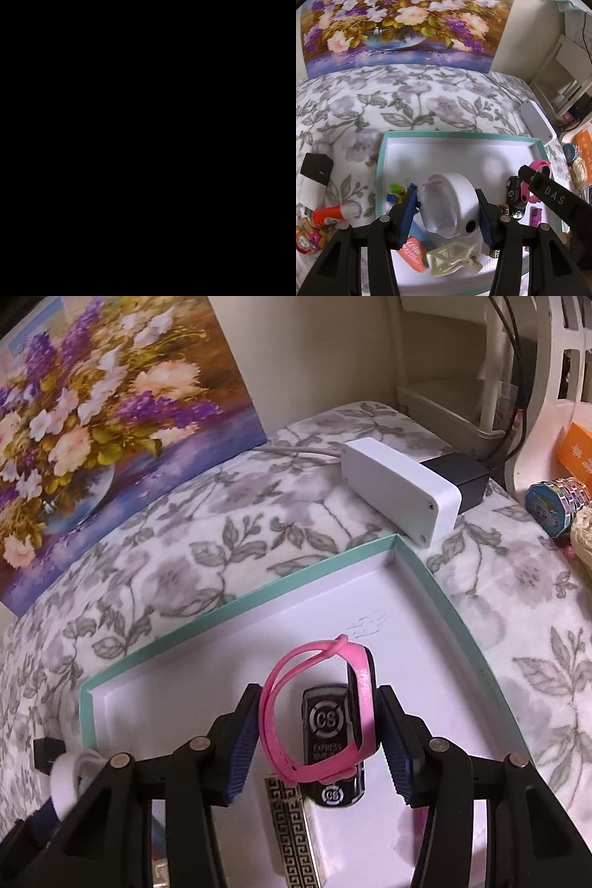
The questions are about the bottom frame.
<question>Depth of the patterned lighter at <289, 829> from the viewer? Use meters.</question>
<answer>around 0.112 m</answer>
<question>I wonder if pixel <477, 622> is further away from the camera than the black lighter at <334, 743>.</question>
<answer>yes</answer>
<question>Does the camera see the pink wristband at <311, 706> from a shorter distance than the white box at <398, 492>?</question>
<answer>yes</answer>
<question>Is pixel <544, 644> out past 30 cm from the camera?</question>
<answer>no</answer>
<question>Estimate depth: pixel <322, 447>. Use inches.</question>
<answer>around 11.9 in</answer>
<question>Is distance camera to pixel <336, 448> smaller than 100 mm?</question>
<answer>no</answer>
